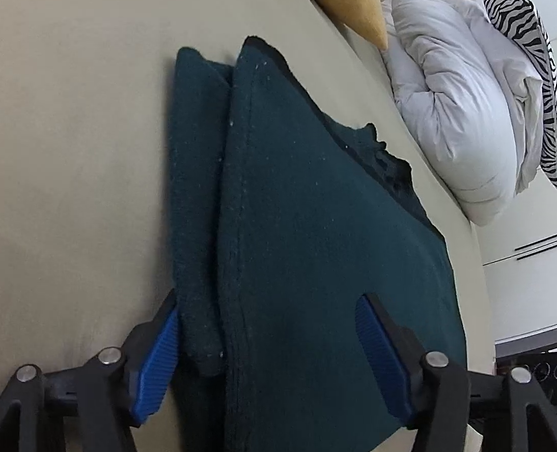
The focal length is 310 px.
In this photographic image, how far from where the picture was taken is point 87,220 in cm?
8.9

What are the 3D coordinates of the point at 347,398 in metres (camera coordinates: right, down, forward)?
(0.039, 0.098, 0.155)

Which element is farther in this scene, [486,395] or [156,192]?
[156,192]

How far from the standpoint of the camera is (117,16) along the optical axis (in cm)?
11.3

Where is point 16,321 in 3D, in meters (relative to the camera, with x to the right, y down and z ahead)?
(-0.072, 0.027, 0.061)

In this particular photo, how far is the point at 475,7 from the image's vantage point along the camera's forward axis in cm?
56.5

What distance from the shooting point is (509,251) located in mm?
1526

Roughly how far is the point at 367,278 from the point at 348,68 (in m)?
0.299

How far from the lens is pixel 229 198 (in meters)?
0.128

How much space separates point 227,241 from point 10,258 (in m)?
0.080

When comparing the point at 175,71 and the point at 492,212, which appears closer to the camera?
the point at 175,71

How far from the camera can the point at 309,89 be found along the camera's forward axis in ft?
0.816

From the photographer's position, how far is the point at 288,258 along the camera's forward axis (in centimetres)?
14.8

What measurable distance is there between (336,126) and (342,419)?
224mm

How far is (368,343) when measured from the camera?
0.099 metres

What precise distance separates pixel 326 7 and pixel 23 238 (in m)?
0.532

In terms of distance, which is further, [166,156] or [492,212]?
[492,212]

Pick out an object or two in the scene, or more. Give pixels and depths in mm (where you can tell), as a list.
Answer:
- narrow doubled strip (197, 178): 123 mm
- bunched white duvet (452, 91): 503 mm
- dark teal knit garment (314, 249): 165 mm
- zebra-print pillow (544, 64)
- beige bed (18, 116): 73 mm
